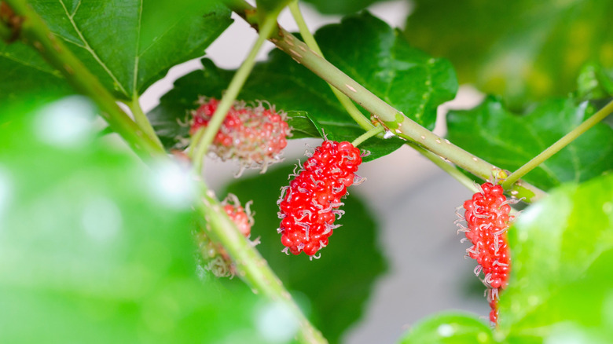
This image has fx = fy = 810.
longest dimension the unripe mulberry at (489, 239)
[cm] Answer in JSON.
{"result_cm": 2.6}
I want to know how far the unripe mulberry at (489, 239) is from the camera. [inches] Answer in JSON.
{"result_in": 6.0}
